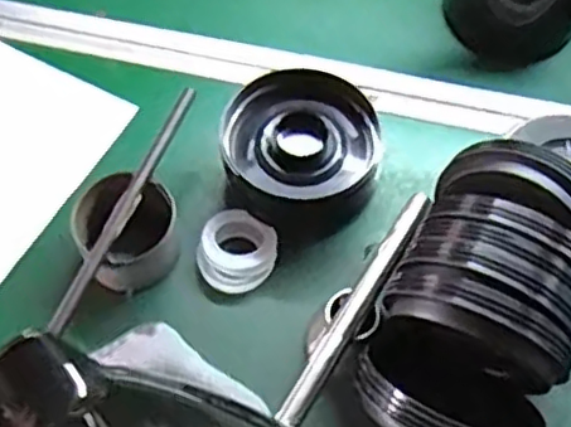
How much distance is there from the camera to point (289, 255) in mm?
632

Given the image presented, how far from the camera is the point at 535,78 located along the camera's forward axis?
733mm

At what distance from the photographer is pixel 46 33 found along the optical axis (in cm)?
73.4

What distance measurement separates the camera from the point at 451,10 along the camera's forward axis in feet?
2.30

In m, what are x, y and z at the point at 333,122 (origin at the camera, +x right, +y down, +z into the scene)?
(0.038, -0.072, 0.617)

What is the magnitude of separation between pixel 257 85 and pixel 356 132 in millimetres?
87

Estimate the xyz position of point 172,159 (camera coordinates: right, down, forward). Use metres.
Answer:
(-0.092, -0.044, 0.642)

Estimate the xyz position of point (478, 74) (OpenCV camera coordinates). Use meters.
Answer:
(0.184, -0.132, 0.740)

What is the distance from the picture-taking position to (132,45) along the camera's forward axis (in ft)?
2.40

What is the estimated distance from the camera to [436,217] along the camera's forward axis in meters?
0.54

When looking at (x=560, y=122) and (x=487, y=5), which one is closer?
(x=560, y=122)

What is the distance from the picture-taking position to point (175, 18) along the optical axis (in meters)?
0.81

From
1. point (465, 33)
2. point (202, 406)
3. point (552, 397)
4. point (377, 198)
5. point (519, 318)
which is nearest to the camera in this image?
point (202, 406)

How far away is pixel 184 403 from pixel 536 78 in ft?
1.84

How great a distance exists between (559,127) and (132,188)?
1.073 ft

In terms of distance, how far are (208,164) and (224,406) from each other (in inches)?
15.28

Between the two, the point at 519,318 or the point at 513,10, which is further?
the point at 513,10

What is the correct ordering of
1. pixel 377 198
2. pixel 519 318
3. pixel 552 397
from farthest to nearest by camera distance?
pixel 377 198 > pixel 552 397 > pixel 519 318

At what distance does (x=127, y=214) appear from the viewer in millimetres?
572

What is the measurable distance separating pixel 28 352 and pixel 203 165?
1.329 ft

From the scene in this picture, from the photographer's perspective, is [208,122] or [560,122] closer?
[560,122]

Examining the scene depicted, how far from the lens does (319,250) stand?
630mm
